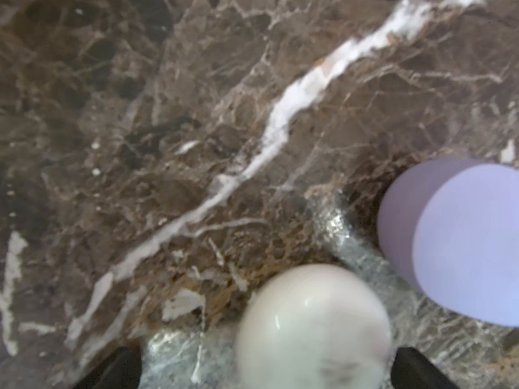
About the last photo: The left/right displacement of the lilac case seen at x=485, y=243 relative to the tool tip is 60 millimeters to the right.
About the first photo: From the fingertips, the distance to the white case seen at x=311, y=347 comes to 20 millimeters.
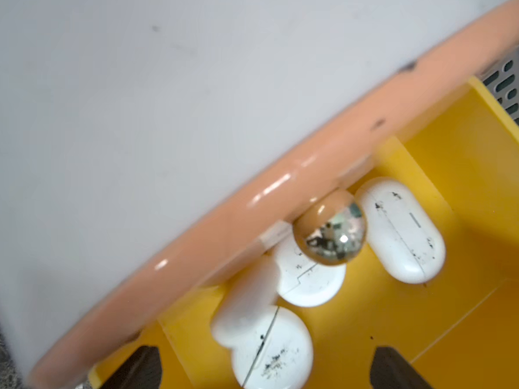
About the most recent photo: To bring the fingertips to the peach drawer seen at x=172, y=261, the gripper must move 17 millimeters to the left, 54 millimeters up and 20 millimeters back.
